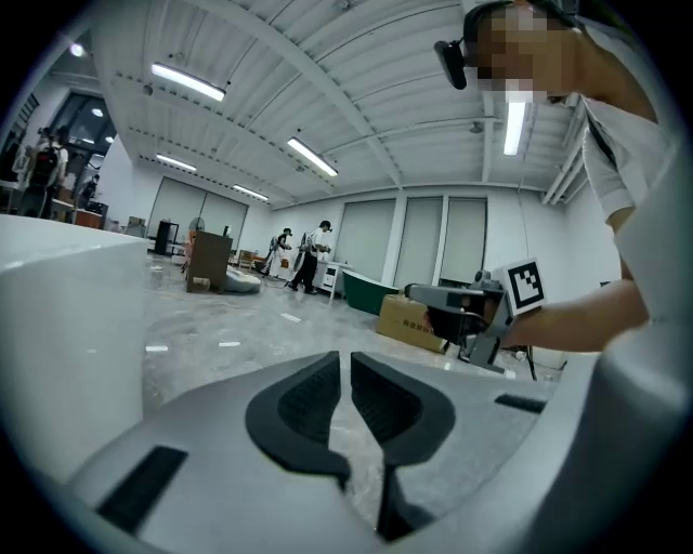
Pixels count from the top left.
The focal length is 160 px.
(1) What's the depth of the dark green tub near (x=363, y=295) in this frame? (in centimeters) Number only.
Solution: 297.7
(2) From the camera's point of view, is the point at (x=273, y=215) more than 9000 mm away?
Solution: no
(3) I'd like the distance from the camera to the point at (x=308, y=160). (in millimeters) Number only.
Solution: 3298
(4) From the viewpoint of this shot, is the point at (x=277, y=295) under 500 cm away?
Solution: yes
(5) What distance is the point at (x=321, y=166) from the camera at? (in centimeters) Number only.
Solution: 290.3
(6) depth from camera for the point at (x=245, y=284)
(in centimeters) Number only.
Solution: 226.4
